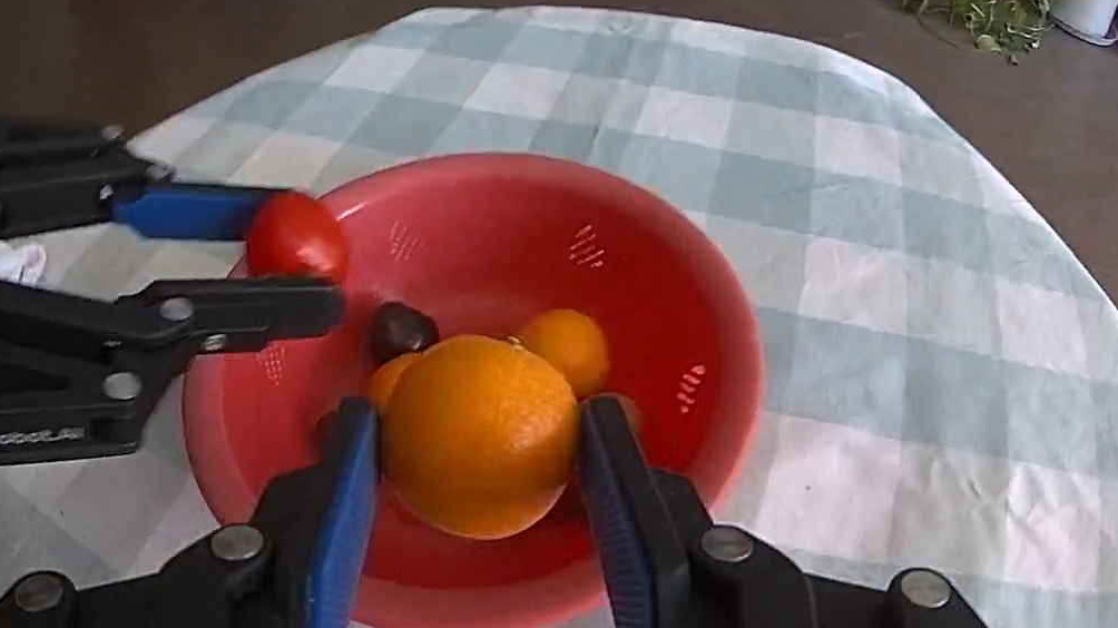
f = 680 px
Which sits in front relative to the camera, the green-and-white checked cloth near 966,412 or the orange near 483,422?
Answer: the orange
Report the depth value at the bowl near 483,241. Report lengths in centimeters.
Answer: approximately 29.7 centimeters
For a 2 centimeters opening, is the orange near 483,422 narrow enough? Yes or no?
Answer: no
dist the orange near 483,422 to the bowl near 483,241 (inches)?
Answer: approximately 7.5 inches
